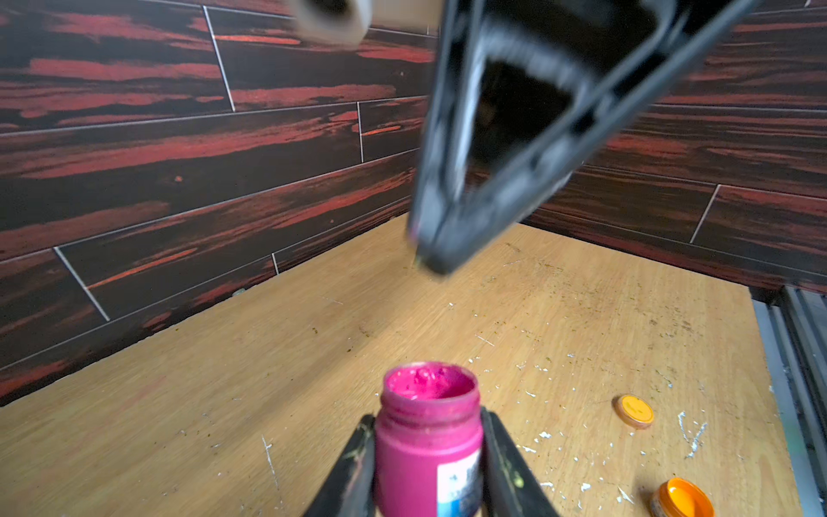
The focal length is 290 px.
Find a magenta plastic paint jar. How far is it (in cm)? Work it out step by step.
Location: (429, 424)
Opposite edges: (376, 438), (482, 440)
Size in pixels = √((482 - 376)² + (440 - 438)²) = 106 px
Actual size ≈ 2.8 cm
Distance = focal length × actual size / size in pixels = 290 × 2.8 / 106 = 7.7 cm
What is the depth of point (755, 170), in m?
0.47
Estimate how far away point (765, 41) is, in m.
0.41
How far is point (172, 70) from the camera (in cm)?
34.6
